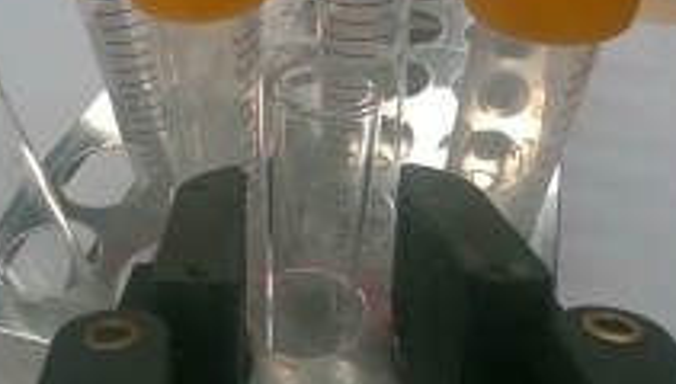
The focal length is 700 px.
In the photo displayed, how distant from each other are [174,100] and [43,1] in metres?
0.279

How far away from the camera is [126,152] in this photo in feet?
0.469

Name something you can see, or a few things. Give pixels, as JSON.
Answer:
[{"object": "uncapped clear tube", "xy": [321, 171]}]

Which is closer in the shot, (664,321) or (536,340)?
(536,340)

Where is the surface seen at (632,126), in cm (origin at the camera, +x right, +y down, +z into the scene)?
(11.2, -2.5, 28.1)

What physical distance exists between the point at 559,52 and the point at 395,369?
0.050 m

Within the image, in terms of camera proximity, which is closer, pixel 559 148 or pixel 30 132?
pixel 559 148

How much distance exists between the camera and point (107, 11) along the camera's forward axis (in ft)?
0.419

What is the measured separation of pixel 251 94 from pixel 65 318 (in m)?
0.047

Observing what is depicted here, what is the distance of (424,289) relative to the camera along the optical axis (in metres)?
0.086

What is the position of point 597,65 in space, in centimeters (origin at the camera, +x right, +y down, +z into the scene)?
(11.0, -5.4, 31.3)

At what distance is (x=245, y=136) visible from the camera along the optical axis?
0.325 feet

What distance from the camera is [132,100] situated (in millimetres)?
142

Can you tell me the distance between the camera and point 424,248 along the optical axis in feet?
0.283

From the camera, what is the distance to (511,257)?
76 mm

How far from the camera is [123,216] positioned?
0.129 m

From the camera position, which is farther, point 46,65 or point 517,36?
point 46,65
